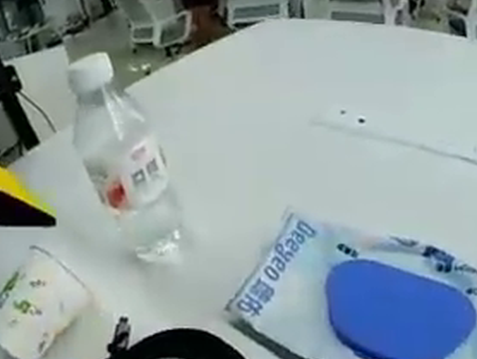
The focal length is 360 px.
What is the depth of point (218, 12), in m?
2.931
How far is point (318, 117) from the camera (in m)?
0.448
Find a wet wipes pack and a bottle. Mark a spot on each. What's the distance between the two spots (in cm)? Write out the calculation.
Wet wipes pack: at (381, 316), depth ≈ 21.6 cm
Bottle: at (117, 148), depth ≈ 23.6 cm
Difference in the image plane ≈ 20.9 cm
Depth difference = 23.6 - 21.6 = 2.0 cm
Distance = √(difference in the image plane² + depth difference²) = √(20.9² + 2.0²) = 21.0 cm
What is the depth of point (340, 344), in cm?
21.5
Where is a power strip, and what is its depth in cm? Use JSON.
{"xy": [376, 127], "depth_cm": 40.4}
